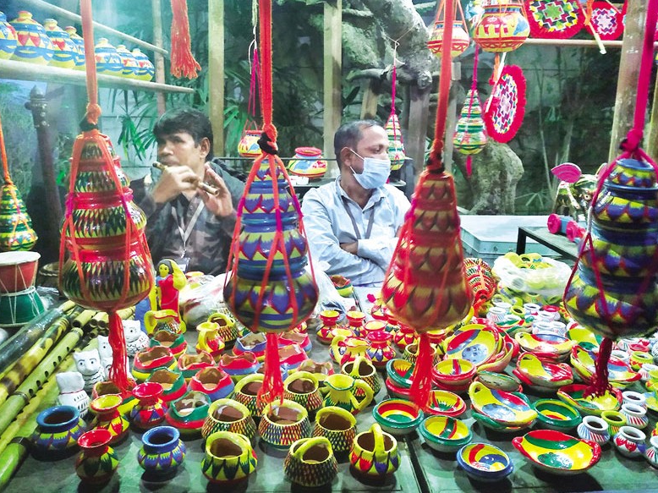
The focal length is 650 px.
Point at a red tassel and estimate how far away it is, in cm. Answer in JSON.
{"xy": [118, 353], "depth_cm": 93.5}
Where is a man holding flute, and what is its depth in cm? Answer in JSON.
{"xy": [190, 195], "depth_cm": 223.6}
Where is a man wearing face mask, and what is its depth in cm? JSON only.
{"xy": [356, 208], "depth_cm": 224.1}
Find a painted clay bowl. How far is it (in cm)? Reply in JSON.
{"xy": [557, 451], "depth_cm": 116.0}
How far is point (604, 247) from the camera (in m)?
0.877
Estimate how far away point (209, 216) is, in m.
2.251
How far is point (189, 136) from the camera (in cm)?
217.9
